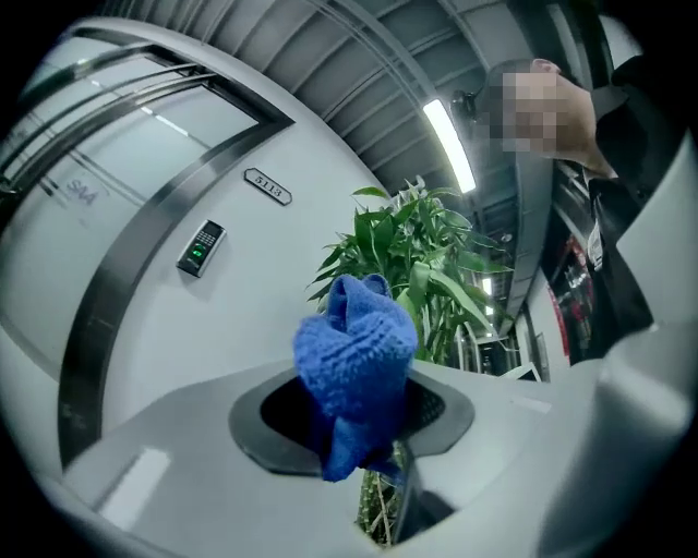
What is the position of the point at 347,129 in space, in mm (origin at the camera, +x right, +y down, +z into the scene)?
(5, -1712, 1542)

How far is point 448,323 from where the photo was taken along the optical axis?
387mm

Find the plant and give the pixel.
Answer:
(409,274)

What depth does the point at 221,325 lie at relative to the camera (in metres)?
0.417

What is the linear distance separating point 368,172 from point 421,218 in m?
1.769

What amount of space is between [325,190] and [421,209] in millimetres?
786

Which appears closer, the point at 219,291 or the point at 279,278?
the point at 219,291

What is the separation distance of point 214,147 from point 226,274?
665 mm

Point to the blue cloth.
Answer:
(357, 365)

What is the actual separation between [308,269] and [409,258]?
0.453m

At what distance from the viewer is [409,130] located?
145.6cm

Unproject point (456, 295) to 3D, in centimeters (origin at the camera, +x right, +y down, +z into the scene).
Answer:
(17.3, 3.2, 23.2)

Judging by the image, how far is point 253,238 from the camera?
582 mm

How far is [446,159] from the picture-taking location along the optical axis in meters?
1.638

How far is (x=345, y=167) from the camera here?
1409mm

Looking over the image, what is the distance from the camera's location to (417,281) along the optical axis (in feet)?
0.892

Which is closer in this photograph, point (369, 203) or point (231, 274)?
point (231, 274)

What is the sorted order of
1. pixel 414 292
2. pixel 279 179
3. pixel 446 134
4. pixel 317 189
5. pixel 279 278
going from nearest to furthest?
pixel 414 292 → pixel 279 278 → pixel 279 179 → pixel 317 189 → pixel 446 134

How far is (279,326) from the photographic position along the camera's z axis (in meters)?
0.557
